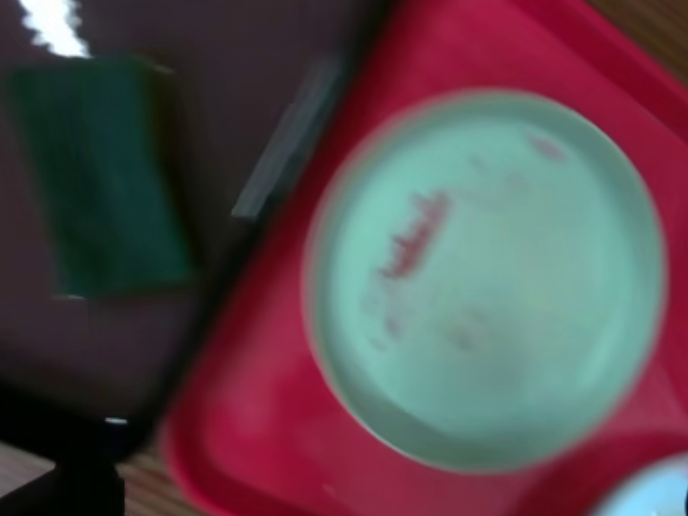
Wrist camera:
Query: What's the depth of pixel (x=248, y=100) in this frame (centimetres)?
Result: About 26.1 cm
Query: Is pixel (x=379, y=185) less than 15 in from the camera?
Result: Yes
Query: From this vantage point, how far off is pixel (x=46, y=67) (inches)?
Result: About 8.8 in
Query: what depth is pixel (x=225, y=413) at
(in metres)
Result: About 0.273 m
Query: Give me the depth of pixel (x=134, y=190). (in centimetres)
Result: About 23.1 cm
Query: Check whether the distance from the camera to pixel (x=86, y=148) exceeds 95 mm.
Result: Yes
